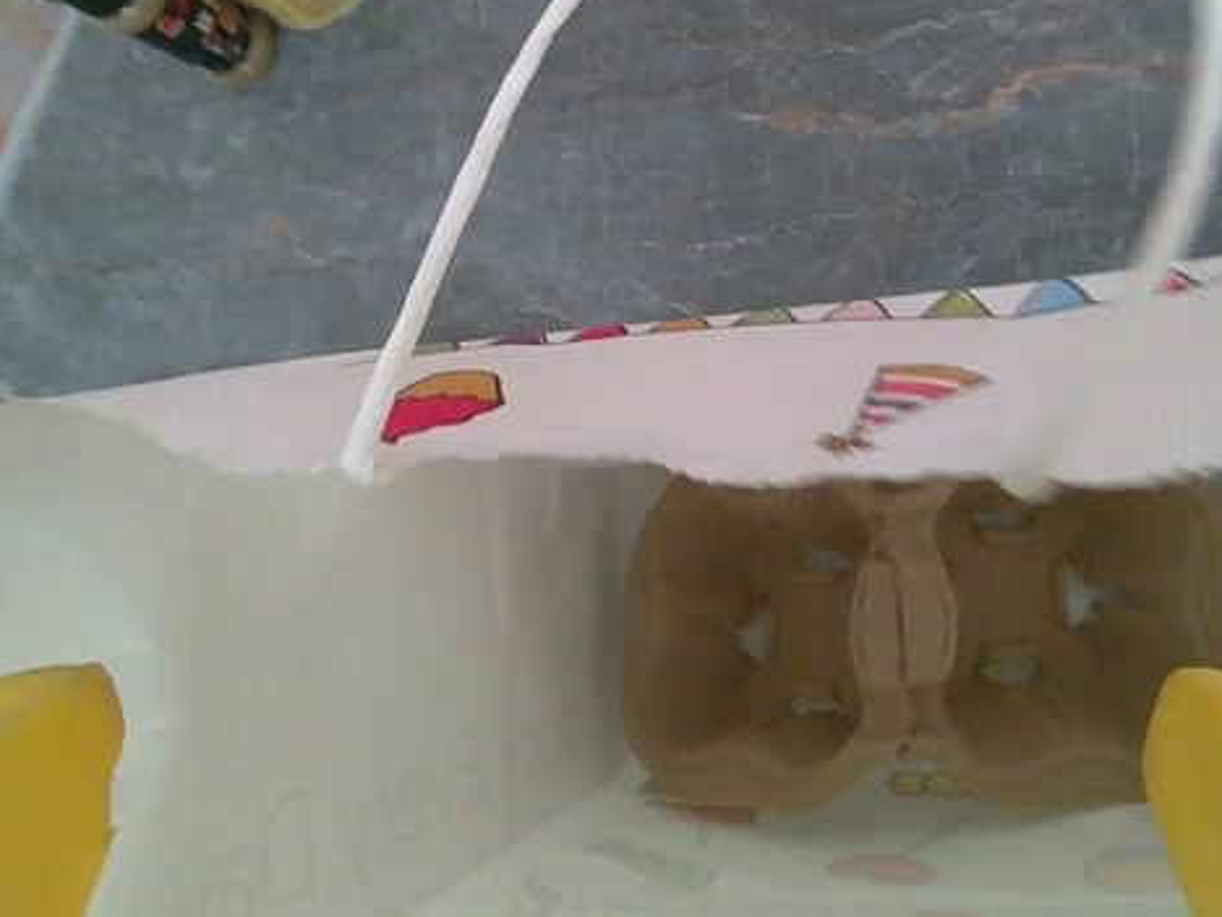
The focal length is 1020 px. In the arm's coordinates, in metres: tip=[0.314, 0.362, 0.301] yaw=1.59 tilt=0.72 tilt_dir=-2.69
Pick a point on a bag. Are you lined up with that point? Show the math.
Bag: at (377, 772)
Spot straight below the gripper: (891, 590)
Gap right in the image ≈ -0.105 m
Gap up in the image ≈ -0.038 m
Image right, in the arm's axes = (cos(yaw), sin(yaw)) = (cos(1.59), sin(1.59)) = (-0.019, 1.000)
Image up, in the arm's axes = (-sin(yaw), cos(yaw)) = (-1.000, -0.019)
Move = gap right × image right + gap up × image up = -0.105 × (-0.019, 1.000) + (-0.038) × (-1.000, -0.019) = (0.040, -0.104) m
Goal = tip + move = (0.314, 0.362) + (0.040, -0.104) = (0.354, 0.258) m
Distance to move = √(0.040² + (-0.104)²) = 0.111 m
Lined up (within 0.02 m)? 0.111 ≥ 0.02, so no
